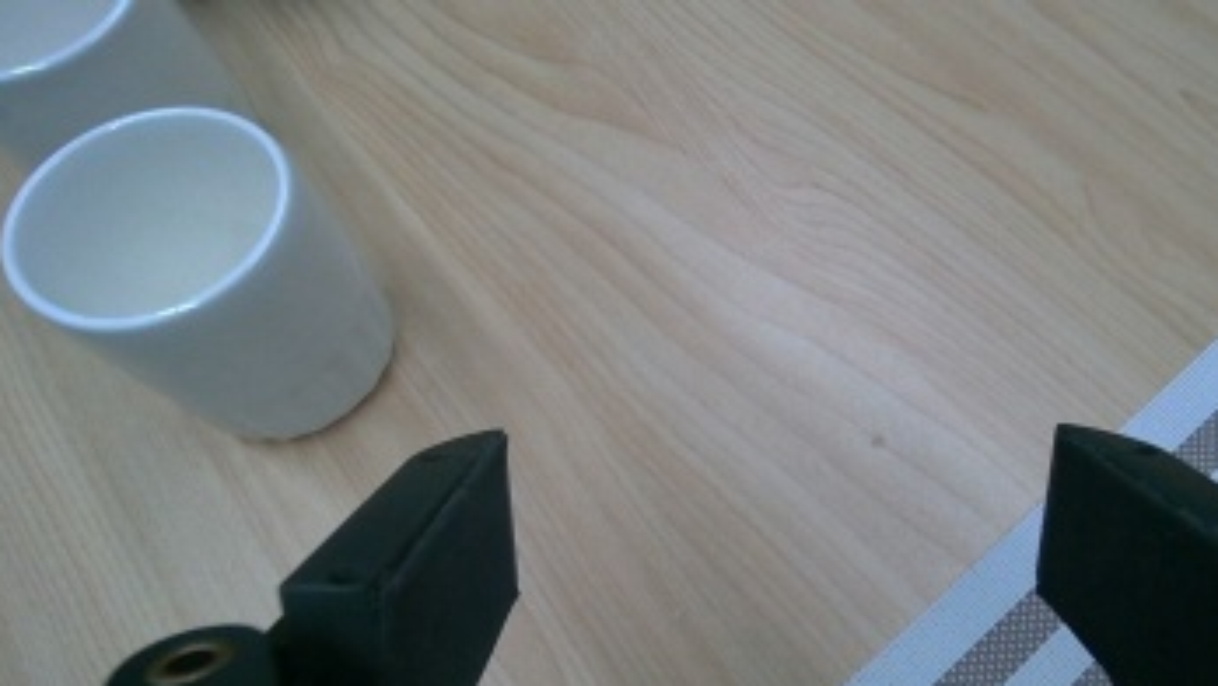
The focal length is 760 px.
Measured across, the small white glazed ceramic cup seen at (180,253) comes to 5.9cm.
